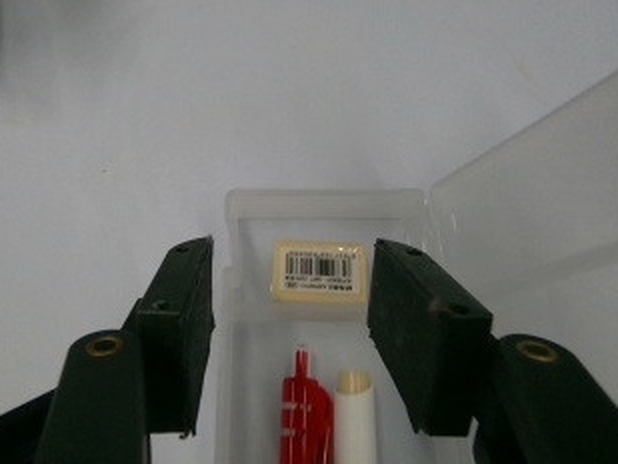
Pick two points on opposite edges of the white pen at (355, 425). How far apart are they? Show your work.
Physical span ~ 1.2 cm
Endpoints: (335, 425), (375, 425)
Apparent span = 375 - 335 = 40 px
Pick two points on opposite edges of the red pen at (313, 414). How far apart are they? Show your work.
Physical span ~ 1.6 cm
Endpoints: (283, 413), (333, 415)
Apparent span = sqrt((333 - 283)**2 + (415 - 413)**2) = 50 px
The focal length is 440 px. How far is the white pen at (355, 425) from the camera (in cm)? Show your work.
Depth = focal length * physical span / apparent span = 440 * 1.2 / 40 = 13.2 cm
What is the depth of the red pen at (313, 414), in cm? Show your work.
Depth = focal length * physical span / apparent span = 440 * 1.6 / 50 = 14.1 cm
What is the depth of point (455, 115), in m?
0.193
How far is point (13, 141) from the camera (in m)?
0.195
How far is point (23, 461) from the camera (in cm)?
6.3
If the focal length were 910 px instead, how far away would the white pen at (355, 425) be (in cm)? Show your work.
Depth = focal length * physical span / apparent span = 910 * 1.2 / 40 = 27.3 cm
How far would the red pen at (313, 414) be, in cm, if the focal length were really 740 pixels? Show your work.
Depth = focal length * physical span / apparent span = 740 * 1.6 / 50 = 23.7 cm
